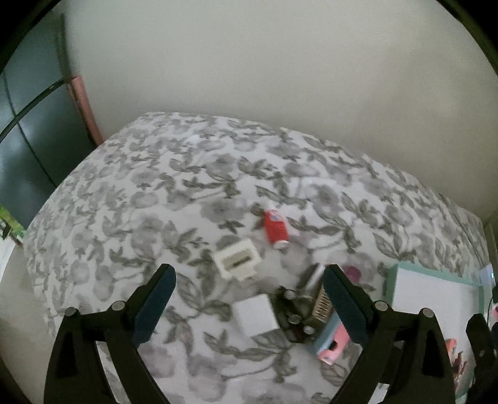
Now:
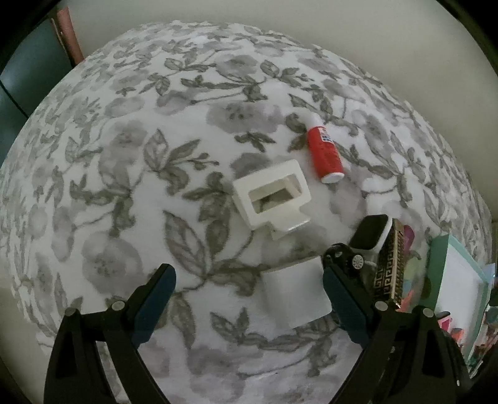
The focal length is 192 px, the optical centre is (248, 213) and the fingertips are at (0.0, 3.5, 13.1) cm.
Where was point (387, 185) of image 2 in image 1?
[333, 240]
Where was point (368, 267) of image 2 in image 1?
[305, 299]
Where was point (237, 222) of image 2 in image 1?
[219, 278]
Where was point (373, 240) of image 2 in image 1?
[305, 282]
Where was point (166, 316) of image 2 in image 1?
[175, 334]
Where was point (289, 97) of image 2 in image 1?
[256, 188]
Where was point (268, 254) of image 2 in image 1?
[239, 296]
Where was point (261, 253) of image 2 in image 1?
[233, 296]
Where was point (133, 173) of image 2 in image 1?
[155, 249]
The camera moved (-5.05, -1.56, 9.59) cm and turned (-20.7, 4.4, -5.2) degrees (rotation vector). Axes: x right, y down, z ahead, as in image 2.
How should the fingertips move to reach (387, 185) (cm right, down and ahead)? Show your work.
Same point in image 1: (333, 240)
Lens distortion: too large to triangulate
Estimated depth ≈ 16.9 cm
Right of the camera ≈ 15.4 cm
Down from the camera ≈ -3.1 cm
From the fingertips = (right, down, depth) - fingertips = (15.4, -3.1, 16.9) - (0.0, 3.5, 13.1) = (15.4, -6.6, 3.8) cm
Between the fingers? no
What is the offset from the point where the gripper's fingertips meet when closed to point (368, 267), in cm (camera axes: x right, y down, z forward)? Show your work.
Same point in image 1: (305, 299)
Lens distortion: too large to triangulate
Estimated depth ≈ 11.9 cm
Right of the camera ≈ 9.1 cm
Down from the camera ≈ 4.1 cm
From the fingertips = (right, down, depth) - fingertips = (9.1, 4.1, 11.9) - (0.0, 3.5, 13.1) = (9.1, 0.6, -1.2) cm
Between the fingers? no
